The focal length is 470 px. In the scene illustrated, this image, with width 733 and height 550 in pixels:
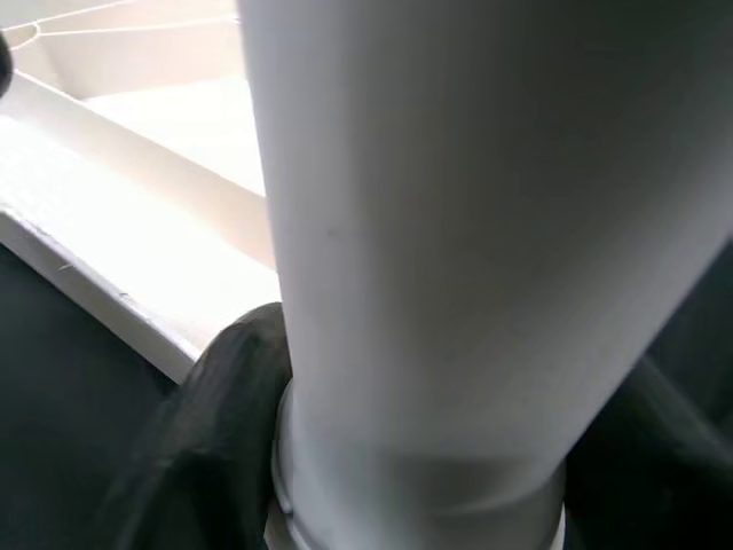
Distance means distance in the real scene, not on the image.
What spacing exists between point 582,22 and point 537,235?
1.9 centimetres

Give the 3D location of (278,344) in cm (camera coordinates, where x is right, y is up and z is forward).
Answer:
(-1.3, -1.1, 7.0)

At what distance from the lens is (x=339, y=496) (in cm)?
6.0

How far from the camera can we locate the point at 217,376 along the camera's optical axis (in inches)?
2.45

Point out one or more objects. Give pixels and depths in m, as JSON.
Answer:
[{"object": "leg", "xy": [458, 229], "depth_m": 0.048}]

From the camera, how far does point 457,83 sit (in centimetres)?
4.1

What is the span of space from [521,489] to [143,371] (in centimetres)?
12.5

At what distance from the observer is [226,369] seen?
0.063 metres

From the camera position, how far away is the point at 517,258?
49mm

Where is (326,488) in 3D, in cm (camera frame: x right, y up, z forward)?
(-0.5, -2.9, 6.1)

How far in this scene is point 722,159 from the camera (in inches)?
1.79

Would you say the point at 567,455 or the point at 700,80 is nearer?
the point at 700,80

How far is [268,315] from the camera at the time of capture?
0.074m

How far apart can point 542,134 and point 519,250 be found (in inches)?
0.47

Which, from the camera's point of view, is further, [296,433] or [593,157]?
[296,433]

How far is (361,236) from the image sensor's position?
0.167 ft
